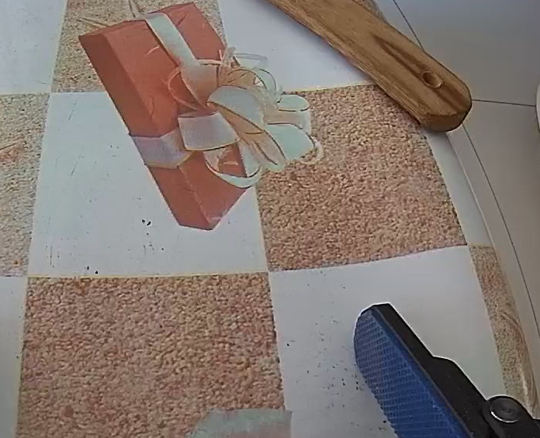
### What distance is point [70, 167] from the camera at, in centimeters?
13.1

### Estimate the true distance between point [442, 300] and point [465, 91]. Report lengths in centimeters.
7.9

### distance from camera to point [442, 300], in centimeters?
12.9

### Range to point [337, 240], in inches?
5.3

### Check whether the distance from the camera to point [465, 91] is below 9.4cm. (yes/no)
No

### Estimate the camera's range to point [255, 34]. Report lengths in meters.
0.176

